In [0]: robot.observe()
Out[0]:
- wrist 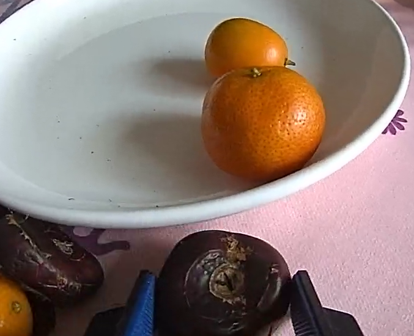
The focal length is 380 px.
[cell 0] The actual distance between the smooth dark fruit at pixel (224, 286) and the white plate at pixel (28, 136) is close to 5.3 in.
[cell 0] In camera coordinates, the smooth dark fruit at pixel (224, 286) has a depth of 4.1 in.
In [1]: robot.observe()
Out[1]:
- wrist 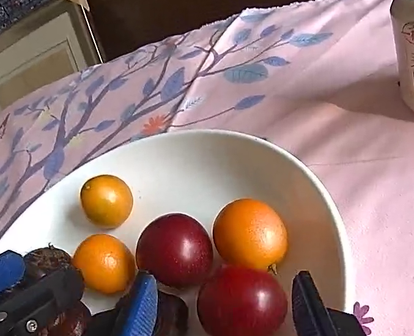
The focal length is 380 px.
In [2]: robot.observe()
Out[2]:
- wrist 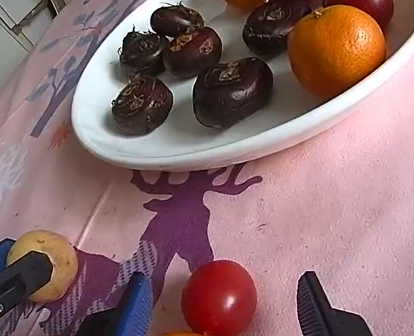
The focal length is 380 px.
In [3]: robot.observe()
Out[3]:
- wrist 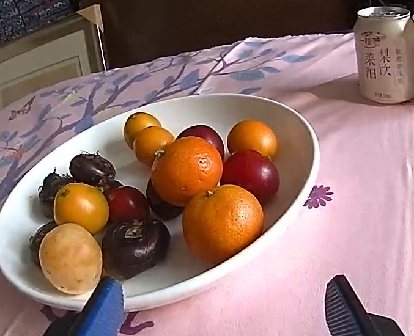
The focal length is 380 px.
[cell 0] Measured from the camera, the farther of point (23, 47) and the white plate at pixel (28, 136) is point (23, 47).
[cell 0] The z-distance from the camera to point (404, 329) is 4.4 in.
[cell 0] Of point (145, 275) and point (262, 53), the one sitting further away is point (262, 53).
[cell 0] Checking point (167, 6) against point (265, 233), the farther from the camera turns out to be point (167, 6).
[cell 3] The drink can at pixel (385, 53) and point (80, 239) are 11.8 in apart.
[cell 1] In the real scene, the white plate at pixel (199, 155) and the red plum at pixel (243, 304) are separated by 5.0 in, point to point.
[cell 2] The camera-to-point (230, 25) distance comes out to 10.6 in.
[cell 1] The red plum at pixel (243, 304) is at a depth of 5.9 in.
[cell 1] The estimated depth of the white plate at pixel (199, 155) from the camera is 10.1 in.
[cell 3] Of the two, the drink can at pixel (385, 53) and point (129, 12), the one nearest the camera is the drink can at pixel (385, 53).
